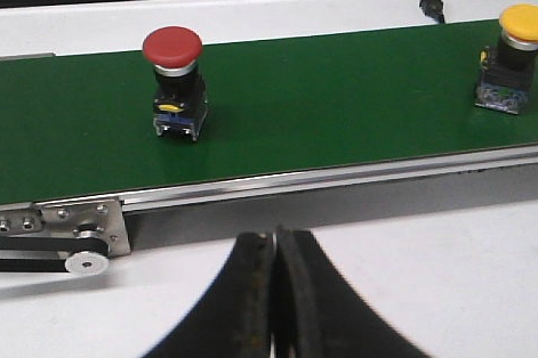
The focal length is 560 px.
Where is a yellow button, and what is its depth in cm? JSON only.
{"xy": [526, 22], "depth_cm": 37.7}
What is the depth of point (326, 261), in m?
0.103
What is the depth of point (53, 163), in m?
0.382
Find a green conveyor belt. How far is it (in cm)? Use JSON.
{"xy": [50, 128], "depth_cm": 40.5}
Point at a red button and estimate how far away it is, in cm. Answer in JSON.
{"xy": [170, 46], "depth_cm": 34.8}
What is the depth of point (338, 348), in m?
0.073
